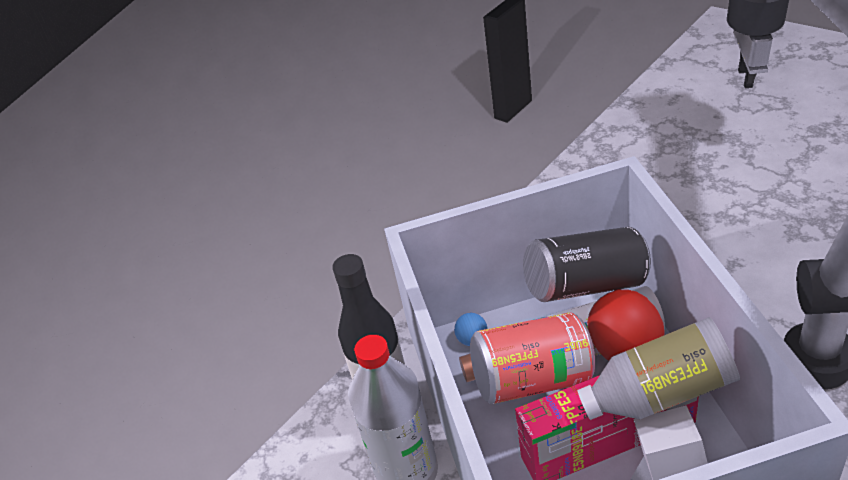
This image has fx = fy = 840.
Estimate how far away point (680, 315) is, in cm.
93.2
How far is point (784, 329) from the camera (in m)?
0.96
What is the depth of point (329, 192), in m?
2.37
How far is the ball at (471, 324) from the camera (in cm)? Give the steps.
Real size ≈ 3.8 cm
Endpoints: (457, 338), (480, 316)
Size in pixels = √((480 - 457)² + (338 - 316)²) = 32 px
Distance = focal length · real size / size in pixels = 840 · 3.8 / 32 = 99.8 cm
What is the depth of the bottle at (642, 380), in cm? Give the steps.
Real size ≈ 14.0 cm
Endpoints: (583, 404), (727, 347)
Size in pixels = √((727 - 583)² + (404 - 347)²) = 155 px
Distance = focal length · real size / size in pixels = 840 · 14.0 / 155 = 75.9 cm
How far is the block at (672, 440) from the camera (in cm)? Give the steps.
Real size ≈ 5.3 cm
Endpoints: (643, 450), (698, 432)
Size in pixels = √((698 - 643)² + (450 - 432)²) = 58 px
Distance = focal length · real size / size in pixels = 840 · 5.3 / 58 = 76.8 cm
